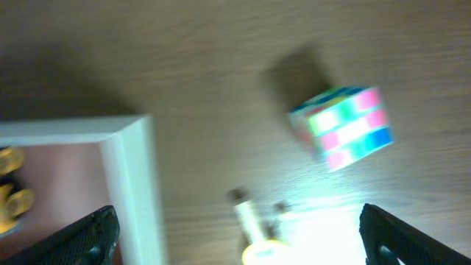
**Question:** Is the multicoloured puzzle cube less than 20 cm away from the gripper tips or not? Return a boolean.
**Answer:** True

